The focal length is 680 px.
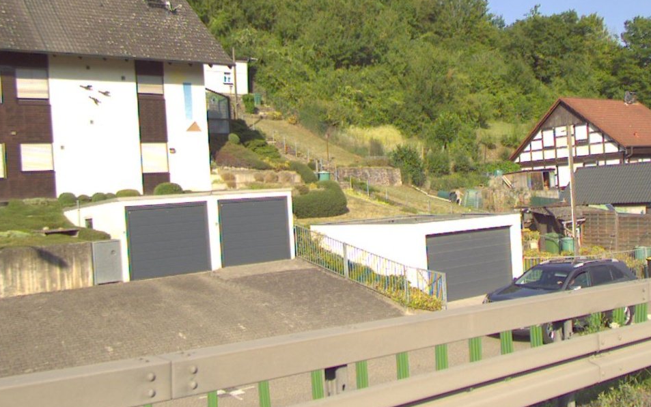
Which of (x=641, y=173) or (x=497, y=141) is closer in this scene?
(x=641, y=173)

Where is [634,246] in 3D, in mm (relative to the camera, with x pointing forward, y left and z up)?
(27923, -12998, -1741)

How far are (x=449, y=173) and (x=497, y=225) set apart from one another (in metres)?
23.0

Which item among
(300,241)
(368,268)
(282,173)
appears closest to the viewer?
(368,268)

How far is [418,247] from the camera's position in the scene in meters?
20.9

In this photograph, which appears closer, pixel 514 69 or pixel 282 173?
pixel 282 173

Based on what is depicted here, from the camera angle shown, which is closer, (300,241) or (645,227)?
(300,241)

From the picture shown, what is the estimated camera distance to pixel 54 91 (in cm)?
2725

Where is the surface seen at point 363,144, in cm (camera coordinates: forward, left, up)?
(4888, -275, 409)

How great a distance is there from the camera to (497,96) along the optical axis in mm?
74196

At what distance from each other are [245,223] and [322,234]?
278cm

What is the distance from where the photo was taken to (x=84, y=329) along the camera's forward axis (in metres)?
16.1

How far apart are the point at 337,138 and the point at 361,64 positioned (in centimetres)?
1485

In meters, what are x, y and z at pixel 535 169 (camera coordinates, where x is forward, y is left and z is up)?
(43.52, -13.66, 2.15)

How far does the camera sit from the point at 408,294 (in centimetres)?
1916

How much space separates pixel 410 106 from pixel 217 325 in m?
44.6

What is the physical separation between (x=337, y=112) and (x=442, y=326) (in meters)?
36.9

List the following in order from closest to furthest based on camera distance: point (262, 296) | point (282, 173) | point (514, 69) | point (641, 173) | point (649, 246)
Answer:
point (262, 296) < point (649, 246) < point (282, 173) < point (641, 173) < point (514, 69)

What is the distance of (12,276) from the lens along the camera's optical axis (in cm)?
1834

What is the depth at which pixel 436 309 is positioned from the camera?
18892 mm

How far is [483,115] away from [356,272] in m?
50.2

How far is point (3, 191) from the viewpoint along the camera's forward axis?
2611 centimetres

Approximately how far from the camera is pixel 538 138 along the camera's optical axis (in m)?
51.3
